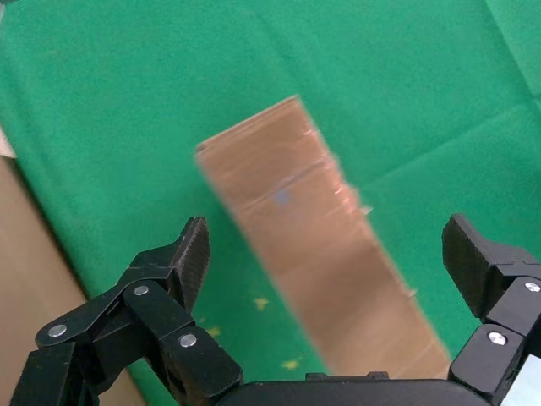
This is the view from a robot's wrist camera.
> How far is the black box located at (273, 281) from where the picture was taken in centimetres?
no black box in this image
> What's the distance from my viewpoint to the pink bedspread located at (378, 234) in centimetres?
no pink bedspread in view
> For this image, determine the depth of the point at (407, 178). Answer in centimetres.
~42.7 centimetres
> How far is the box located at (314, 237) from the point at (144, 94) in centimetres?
~30.6 centimetres
